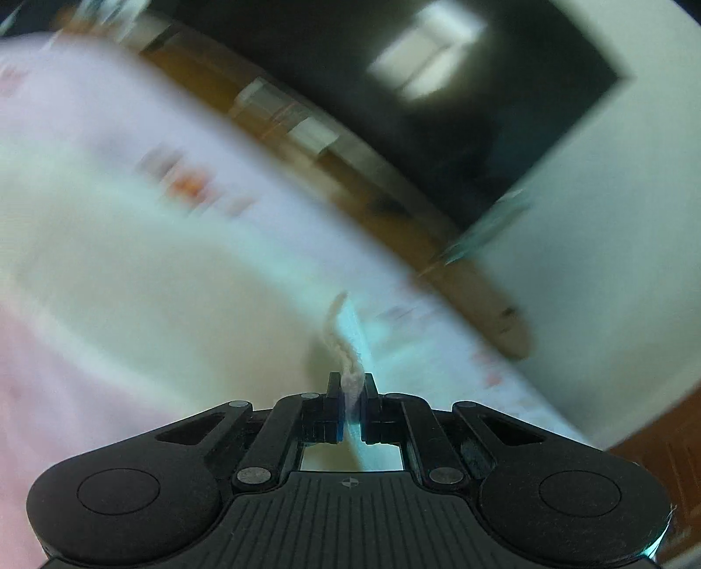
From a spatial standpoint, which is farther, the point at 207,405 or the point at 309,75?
the point at 309,75

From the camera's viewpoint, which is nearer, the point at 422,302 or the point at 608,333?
the point at 422,302

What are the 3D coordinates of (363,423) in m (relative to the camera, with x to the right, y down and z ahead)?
(0.004, 0.040, 0.104)

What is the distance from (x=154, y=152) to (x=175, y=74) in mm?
682

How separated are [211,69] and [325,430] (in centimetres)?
98.9

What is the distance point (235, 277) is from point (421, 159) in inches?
25.46

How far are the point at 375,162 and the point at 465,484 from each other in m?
0.788

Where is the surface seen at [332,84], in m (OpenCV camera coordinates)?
(-0.042, -0.520, 0.656)

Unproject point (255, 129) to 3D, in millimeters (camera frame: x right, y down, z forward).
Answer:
(-231, -421, 696)

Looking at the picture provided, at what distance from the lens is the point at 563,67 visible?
494 mm

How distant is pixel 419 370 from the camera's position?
0.292 m

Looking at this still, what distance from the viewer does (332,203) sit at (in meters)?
0.661

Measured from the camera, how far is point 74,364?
0.109 m

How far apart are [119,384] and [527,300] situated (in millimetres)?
1278

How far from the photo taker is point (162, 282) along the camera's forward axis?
0.573ft

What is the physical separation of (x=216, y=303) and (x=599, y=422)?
203.9cm

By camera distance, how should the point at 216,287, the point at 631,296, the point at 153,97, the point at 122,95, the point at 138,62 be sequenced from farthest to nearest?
the point at 631,296 > the point at 138,62 > the point at 153,97 > the point at 122,95 > the point at 216,287

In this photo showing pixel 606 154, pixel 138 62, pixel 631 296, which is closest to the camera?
pixel 138 62

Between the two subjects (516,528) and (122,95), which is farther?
(122,95)

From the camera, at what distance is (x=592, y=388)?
1278 mm

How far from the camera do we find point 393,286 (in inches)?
14.62

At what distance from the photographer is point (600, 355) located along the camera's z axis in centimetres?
118.1

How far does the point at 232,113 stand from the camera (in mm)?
679
